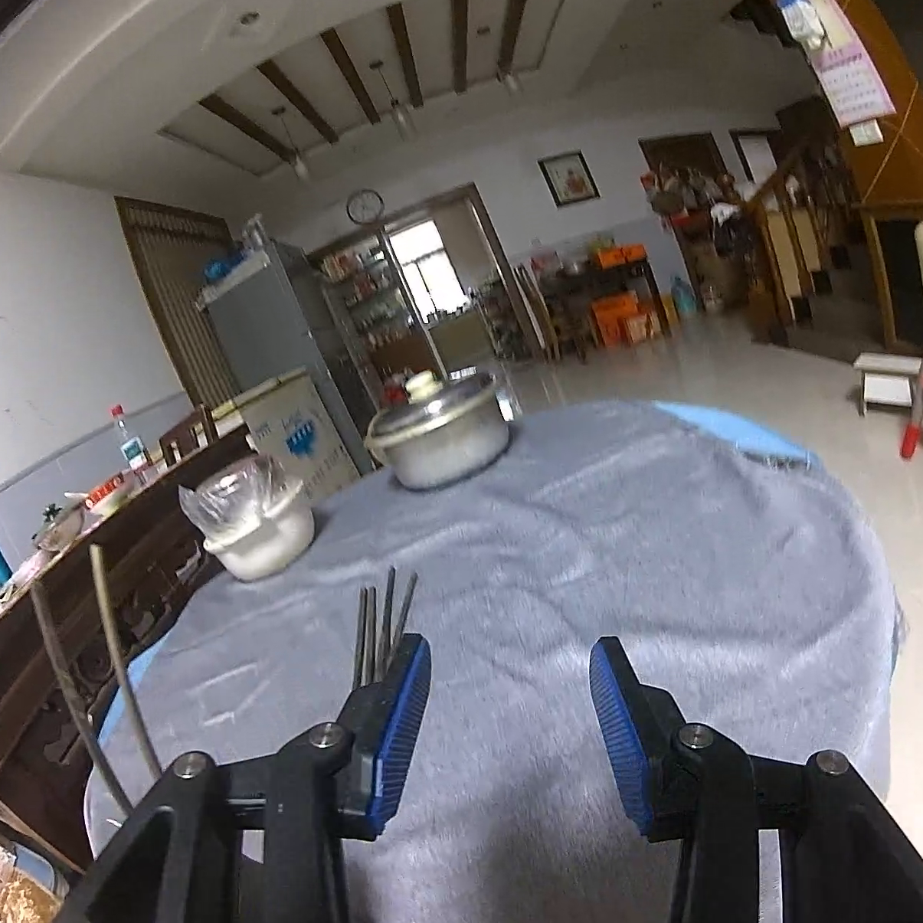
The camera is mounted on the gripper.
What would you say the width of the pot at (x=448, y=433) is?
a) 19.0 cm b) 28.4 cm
a)
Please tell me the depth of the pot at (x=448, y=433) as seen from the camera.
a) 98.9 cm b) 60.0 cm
b)
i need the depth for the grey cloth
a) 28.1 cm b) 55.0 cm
a)
